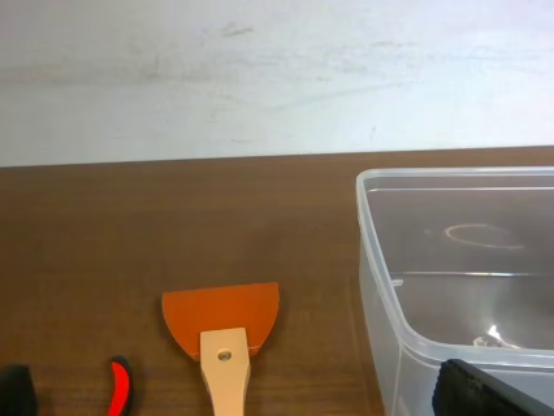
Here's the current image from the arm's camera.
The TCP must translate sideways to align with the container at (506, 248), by 220 mm to the right.
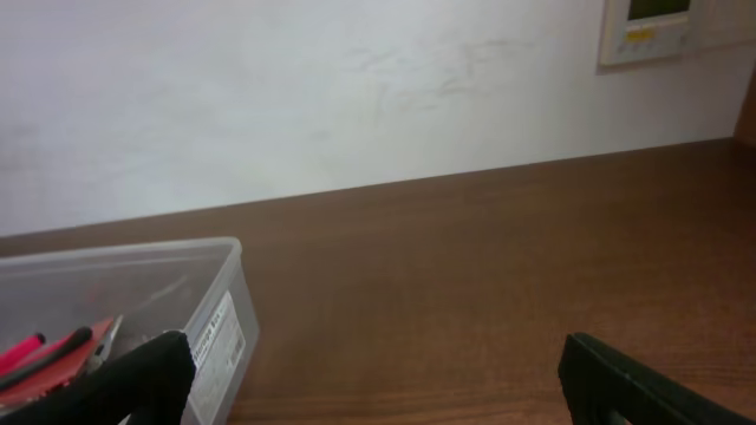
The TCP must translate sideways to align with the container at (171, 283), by 190 mm to the left.
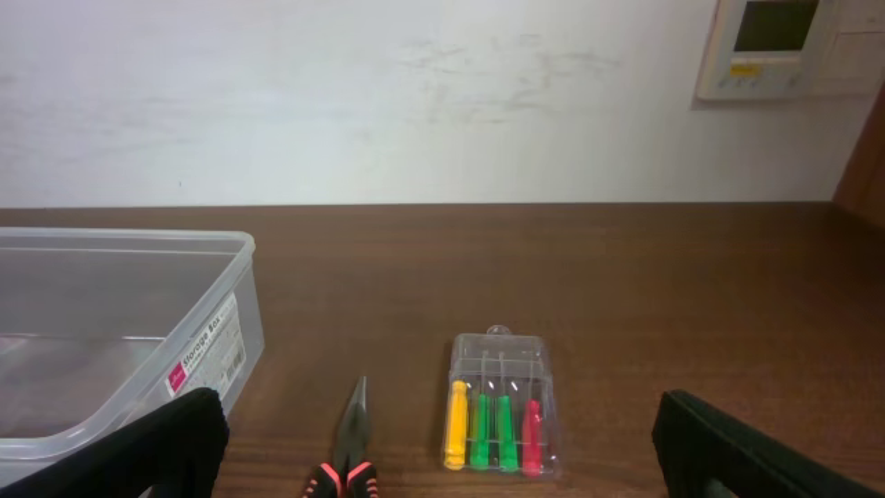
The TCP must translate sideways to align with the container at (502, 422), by 42 mm to the right.
